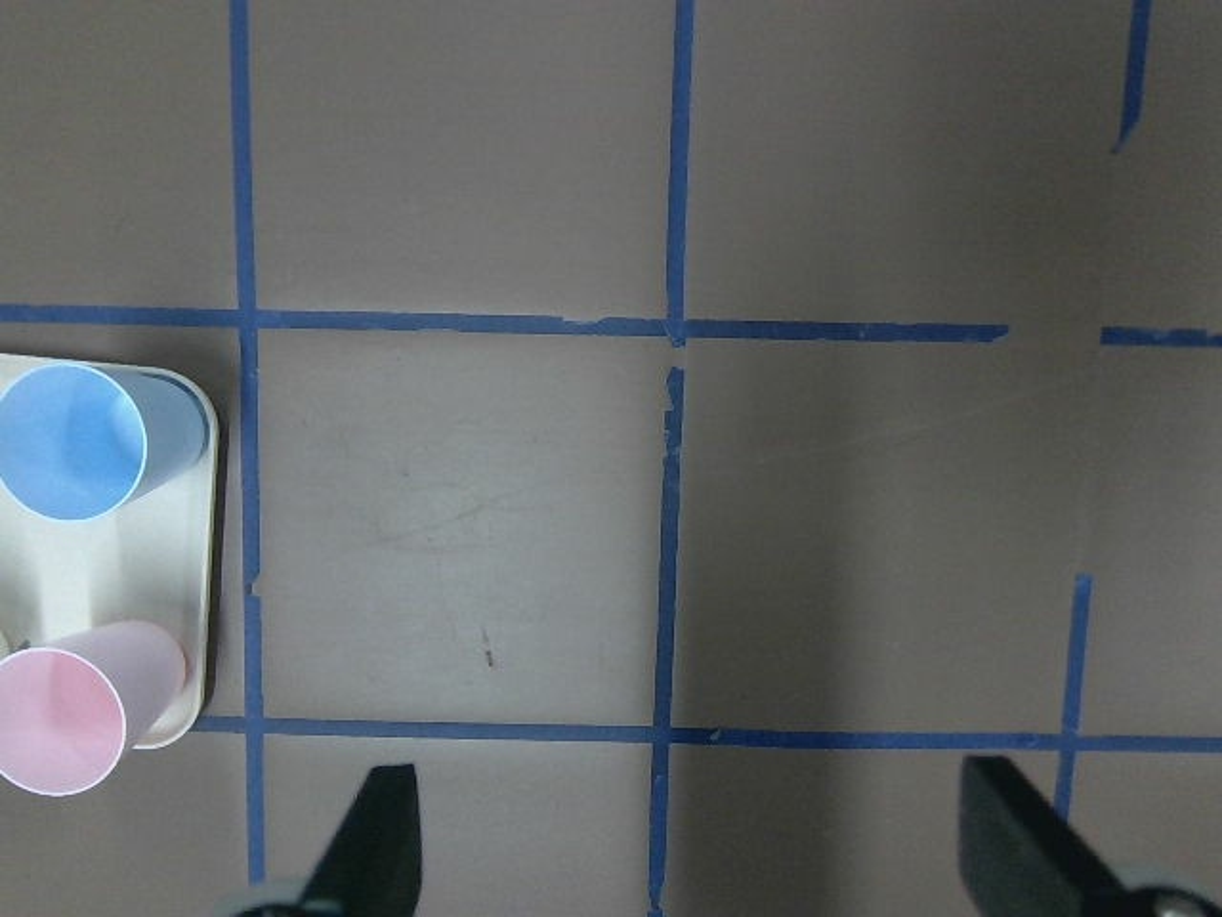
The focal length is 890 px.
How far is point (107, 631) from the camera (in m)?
0.485
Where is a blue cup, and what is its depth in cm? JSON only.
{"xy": [90, 438], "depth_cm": 48.2}
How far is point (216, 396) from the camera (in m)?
0.504
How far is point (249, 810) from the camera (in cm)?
53.5
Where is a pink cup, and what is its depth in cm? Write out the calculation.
Pixel: (83, 696)
Edge pixels: (68, 636), (110, 773)
Apparent size = √((110 - 68)² + (773 - 636)²) = 143 px
True size ≈ 7.2 cm
Depth = focal length × true size / apparent size = 890 × 7.2 / 143 = 44.8 cm
